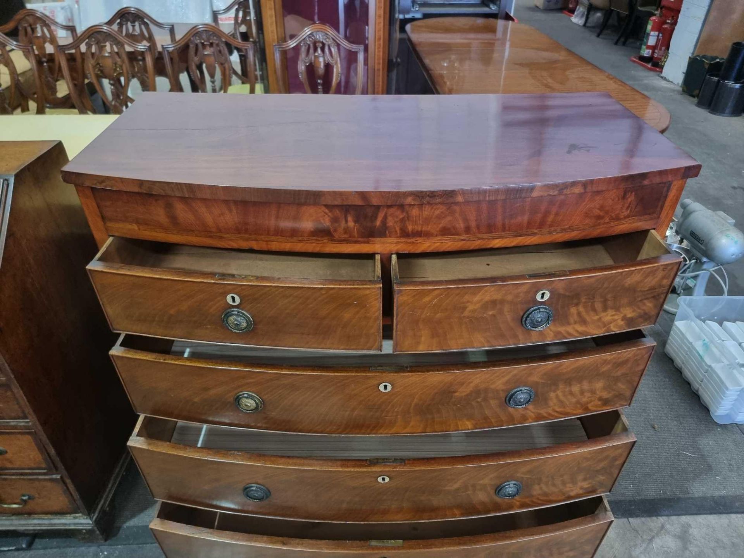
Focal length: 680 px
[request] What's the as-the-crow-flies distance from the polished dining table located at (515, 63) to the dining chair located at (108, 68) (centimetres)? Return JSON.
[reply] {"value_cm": 176}
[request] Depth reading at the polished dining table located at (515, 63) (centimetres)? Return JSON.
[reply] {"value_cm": 281}
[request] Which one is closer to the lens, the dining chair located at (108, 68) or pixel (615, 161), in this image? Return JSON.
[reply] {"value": "pixel (615, 161)"}
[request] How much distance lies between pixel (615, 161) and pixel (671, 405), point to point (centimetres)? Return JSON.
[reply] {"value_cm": 154}
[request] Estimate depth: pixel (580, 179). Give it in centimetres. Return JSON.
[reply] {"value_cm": 148}
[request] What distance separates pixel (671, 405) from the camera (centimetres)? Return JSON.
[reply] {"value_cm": 271}
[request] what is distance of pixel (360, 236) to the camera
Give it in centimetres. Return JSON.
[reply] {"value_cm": 153}
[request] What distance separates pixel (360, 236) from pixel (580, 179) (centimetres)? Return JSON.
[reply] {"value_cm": 50}
